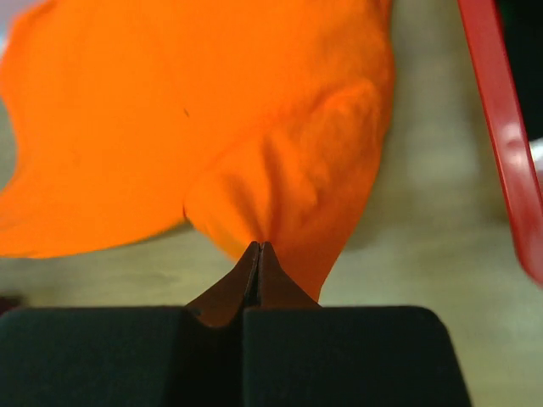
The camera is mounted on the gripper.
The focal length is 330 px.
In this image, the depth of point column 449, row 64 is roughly 23.0 centimetres.
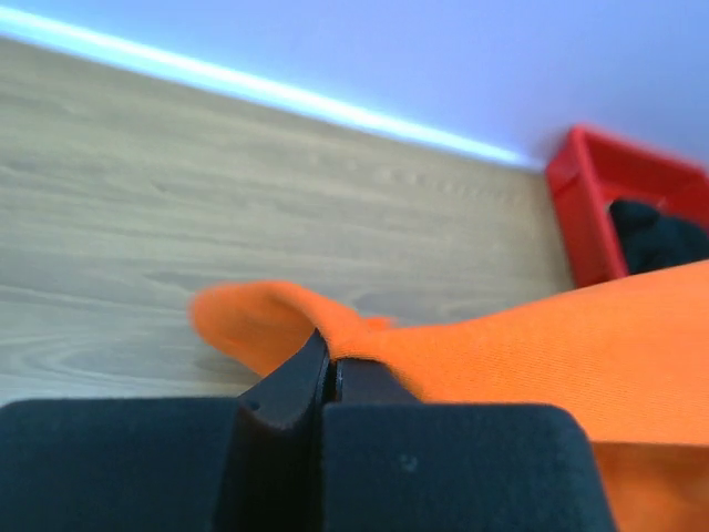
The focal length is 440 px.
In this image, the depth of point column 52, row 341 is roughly 32.4 centimetres.
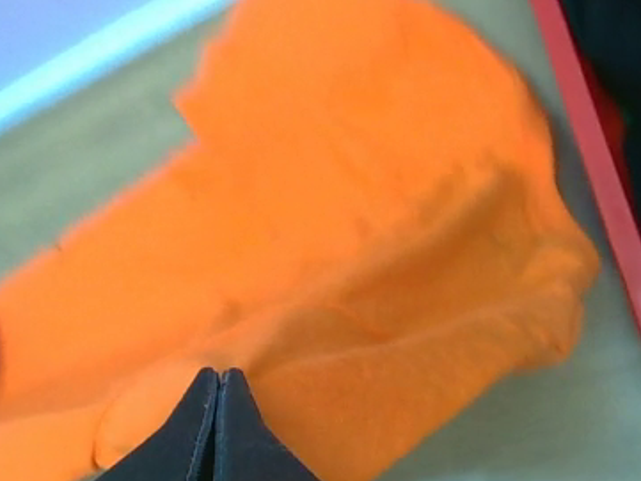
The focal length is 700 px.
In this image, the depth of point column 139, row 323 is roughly 56.5 centimetres.
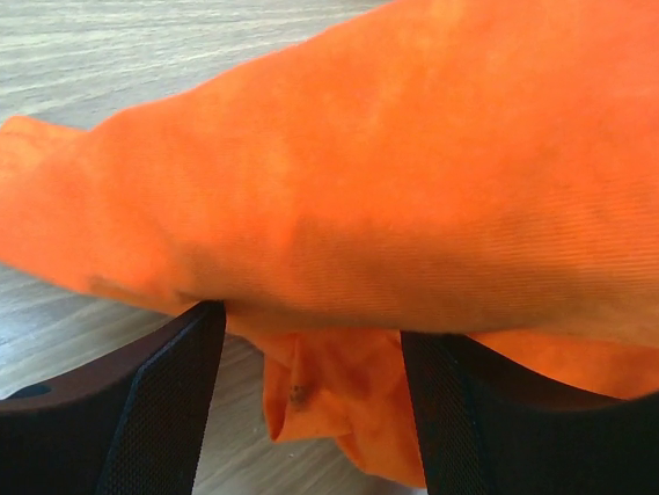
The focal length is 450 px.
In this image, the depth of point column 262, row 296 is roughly 11.6 centimetres.
